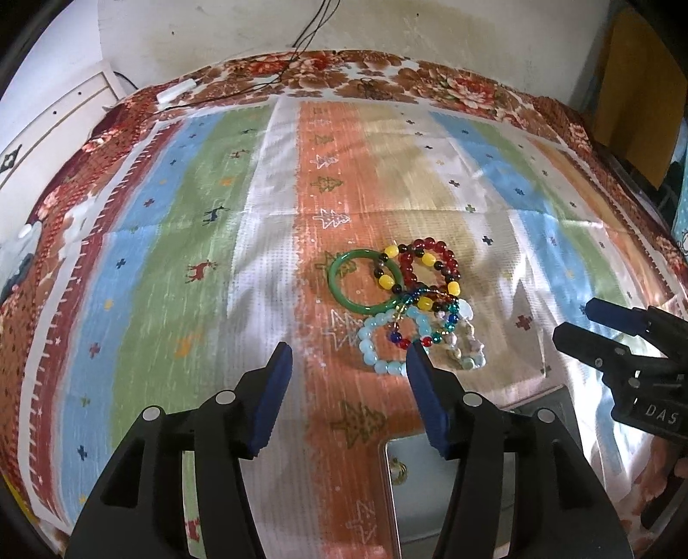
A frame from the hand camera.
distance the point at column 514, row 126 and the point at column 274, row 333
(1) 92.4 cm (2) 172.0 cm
1
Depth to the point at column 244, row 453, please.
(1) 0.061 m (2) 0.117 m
1
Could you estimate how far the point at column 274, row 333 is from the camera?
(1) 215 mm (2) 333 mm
1
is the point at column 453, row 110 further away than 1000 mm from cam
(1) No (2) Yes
1
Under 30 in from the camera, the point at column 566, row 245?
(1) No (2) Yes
2
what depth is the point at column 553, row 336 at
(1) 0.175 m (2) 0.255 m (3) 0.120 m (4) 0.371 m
3
